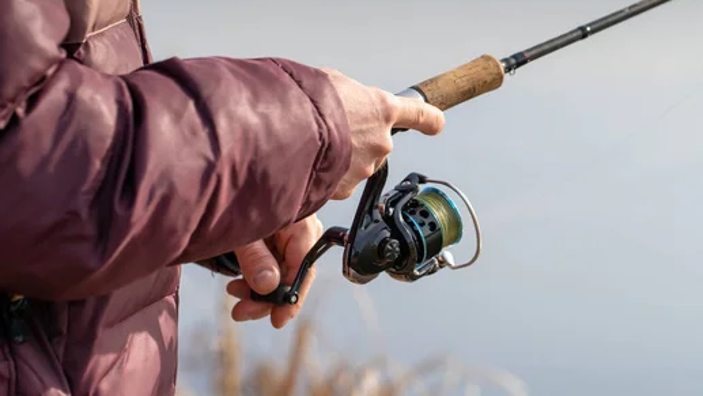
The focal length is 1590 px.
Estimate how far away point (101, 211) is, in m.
0.859
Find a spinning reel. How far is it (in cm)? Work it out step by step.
Location: (390, 234)
Opposite edges: (252, 294), (469, 204)
Span in pixels = sqrt((469 - 252)^2 + (294 - 204)^2) = 235 px
True span: about 17.0 cm
Depth = focal length * true span / span in pixels = 1590 * 17.0 / 235 = 115.0 cm
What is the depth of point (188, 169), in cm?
87.6
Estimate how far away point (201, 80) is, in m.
0.897
